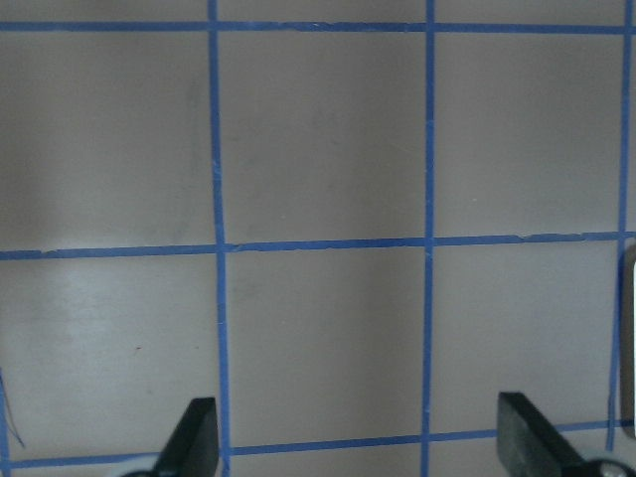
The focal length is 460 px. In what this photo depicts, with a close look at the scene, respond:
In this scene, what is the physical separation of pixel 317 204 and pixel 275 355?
18.1 cm

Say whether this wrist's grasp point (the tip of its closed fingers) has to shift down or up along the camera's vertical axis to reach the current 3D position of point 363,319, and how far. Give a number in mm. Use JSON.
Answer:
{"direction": "down", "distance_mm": 37}

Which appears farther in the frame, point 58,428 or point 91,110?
point 58,428

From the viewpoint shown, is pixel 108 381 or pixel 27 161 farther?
pixel 108 381

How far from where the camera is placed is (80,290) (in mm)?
507

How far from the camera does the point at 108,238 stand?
1.652ft

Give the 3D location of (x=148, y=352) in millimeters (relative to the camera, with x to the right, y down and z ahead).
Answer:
(-193, 128, 520)

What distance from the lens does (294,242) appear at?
523mm

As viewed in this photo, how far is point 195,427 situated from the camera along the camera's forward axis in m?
0.124

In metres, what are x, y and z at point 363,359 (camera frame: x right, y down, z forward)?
(0.051, 0.142, 0.544)

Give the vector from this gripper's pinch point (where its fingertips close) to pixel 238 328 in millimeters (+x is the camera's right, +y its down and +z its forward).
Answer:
(-105, 45, 367)

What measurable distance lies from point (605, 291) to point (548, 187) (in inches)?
5.93

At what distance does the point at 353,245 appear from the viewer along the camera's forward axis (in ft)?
1.735

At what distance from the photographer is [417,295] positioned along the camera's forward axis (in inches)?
21.33

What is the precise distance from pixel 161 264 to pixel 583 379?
52.7 cm

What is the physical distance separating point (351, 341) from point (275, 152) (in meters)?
0.233

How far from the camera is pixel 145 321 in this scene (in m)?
0.517

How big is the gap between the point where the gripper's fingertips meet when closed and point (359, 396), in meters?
0.411

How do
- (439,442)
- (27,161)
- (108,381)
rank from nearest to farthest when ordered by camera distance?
1. (27,161)
2. (108,381)
3. (439,442)

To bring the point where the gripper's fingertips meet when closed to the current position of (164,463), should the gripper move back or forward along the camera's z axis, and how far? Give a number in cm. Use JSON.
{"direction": "back", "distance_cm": 5.0}

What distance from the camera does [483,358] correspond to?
557 millimetres

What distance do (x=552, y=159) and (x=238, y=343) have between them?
0.422 m

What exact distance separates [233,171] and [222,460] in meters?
0.337

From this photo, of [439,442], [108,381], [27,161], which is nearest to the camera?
[27,161]

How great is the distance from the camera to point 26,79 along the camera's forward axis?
479 millimetres

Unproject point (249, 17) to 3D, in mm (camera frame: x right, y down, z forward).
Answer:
(-75, -236, 493)
